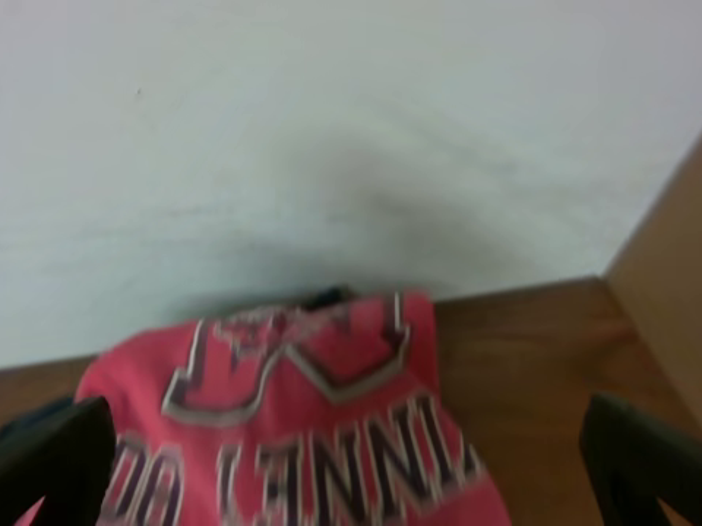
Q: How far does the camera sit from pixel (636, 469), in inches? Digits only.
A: 3.1
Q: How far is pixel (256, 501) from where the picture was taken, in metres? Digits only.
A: 0.222
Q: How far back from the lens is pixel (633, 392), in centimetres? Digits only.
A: 40.1
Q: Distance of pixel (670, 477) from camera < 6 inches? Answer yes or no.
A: yes
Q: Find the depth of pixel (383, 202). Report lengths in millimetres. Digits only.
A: 337
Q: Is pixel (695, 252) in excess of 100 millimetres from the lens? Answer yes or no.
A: yes
